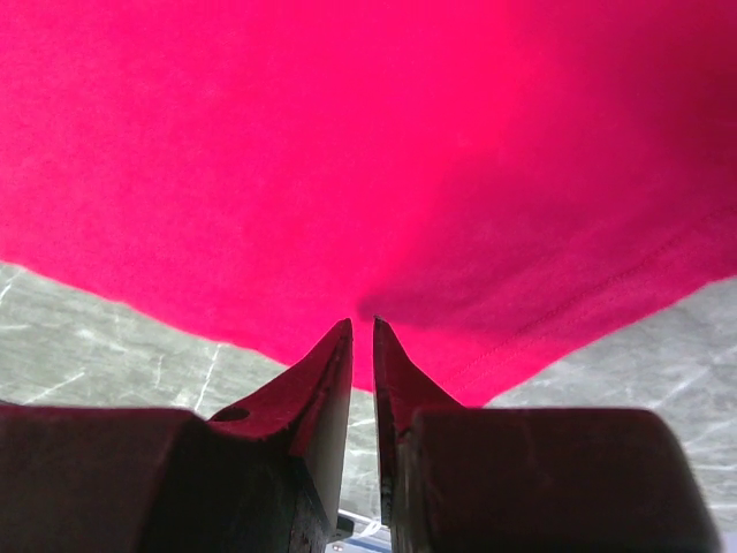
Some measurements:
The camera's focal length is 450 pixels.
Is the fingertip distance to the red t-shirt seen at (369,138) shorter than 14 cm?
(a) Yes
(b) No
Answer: a
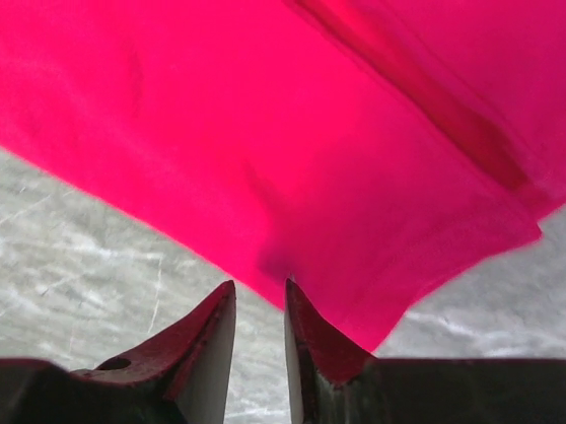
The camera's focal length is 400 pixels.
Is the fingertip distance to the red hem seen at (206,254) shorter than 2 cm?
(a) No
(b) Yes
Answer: a
